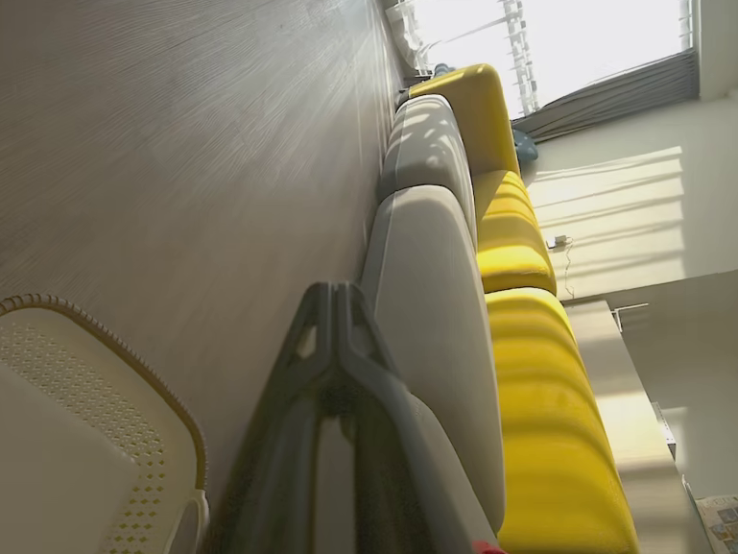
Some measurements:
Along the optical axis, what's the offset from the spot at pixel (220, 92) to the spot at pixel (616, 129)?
roughly 8.9 feet
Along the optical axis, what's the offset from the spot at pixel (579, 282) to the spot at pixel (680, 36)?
roughly 3.3 feet
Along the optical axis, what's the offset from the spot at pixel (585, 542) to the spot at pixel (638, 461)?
roughly 1.4 feet
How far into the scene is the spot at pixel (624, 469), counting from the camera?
roughly 5.6 feet
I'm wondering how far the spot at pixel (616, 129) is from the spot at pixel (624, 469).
roughly 9.6 feet
